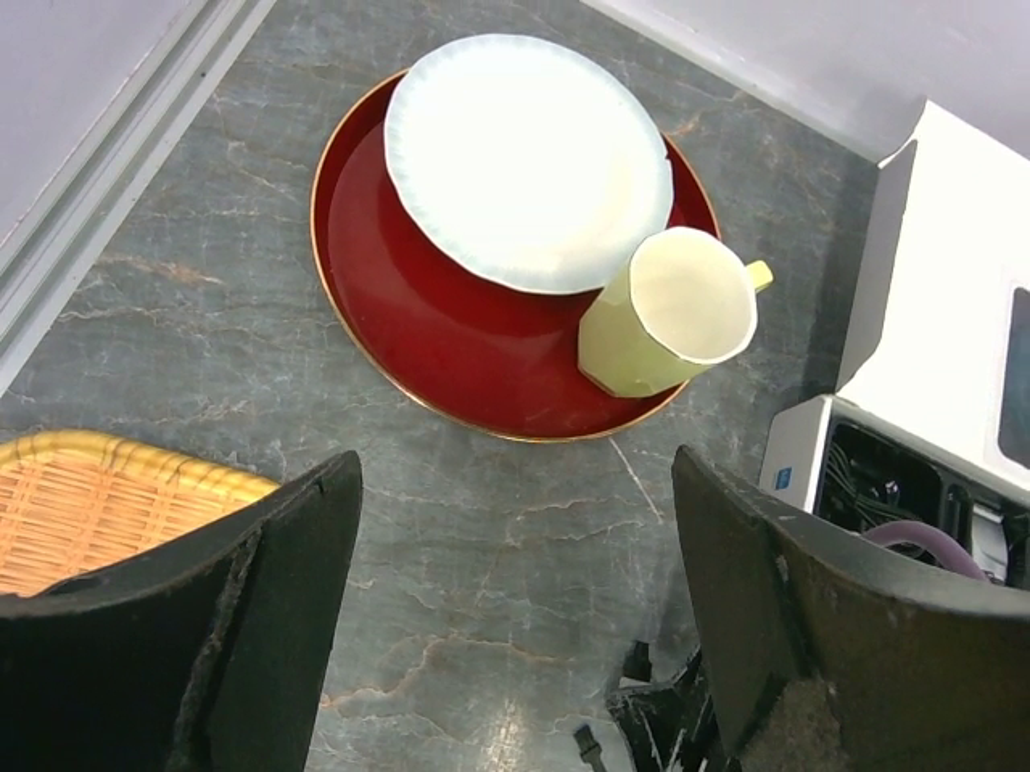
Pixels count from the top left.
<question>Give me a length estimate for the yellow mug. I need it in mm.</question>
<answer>It measures roughly 114 millimetres.</answer>
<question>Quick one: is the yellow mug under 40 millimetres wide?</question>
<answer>No</answer>
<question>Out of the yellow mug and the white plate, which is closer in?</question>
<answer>The yellow mug is nearer.</answer>
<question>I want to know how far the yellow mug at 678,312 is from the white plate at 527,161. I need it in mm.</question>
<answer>About 170 millimetres.</answer>
